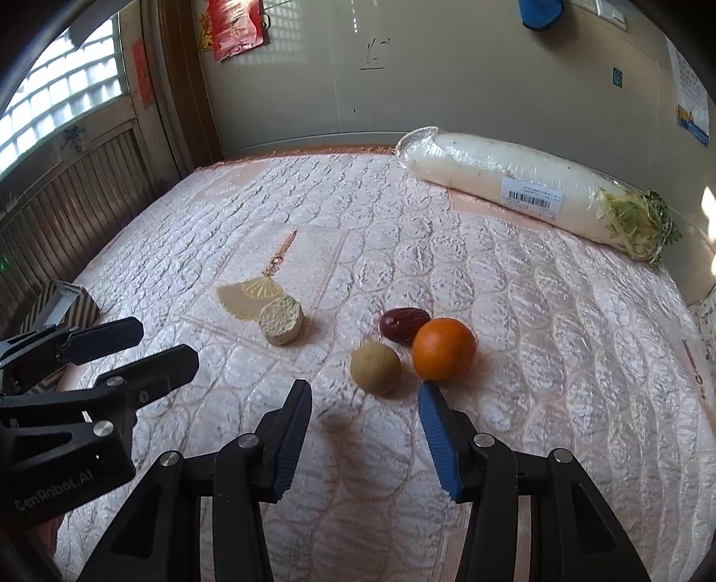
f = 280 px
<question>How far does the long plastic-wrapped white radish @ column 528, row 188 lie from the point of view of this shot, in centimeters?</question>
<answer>It's 19.6 cm away.</answer>
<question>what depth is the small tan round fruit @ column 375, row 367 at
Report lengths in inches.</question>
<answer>About 4.8 in from the camera.</answer>
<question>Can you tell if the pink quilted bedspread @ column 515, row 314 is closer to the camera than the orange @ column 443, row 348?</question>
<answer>no</answer>
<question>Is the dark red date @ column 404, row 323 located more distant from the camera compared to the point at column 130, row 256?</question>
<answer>no</answer>
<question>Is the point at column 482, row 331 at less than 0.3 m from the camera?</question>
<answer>yes</answer>
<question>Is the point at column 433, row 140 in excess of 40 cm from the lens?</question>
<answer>no</answer>
